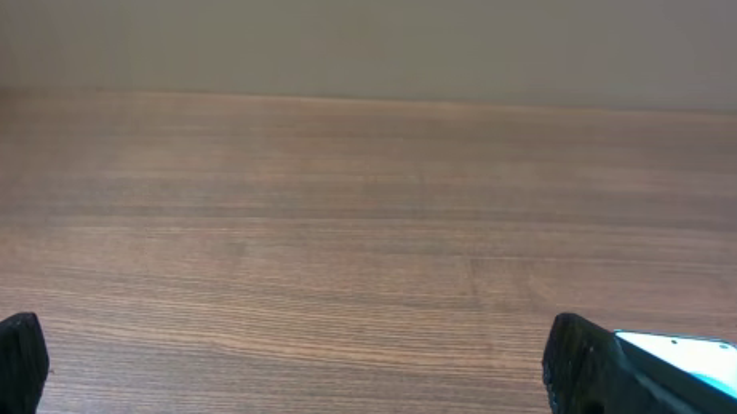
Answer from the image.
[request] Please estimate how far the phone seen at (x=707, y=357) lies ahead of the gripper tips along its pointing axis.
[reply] The phone seen at (x=707, y=357): 142 millimeters.
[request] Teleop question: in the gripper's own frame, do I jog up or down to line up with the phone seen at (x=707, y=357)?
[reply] It's down in the gripper's frame.
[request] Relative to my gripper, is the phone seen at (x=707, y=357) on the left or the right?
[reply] Right, judging by the image.
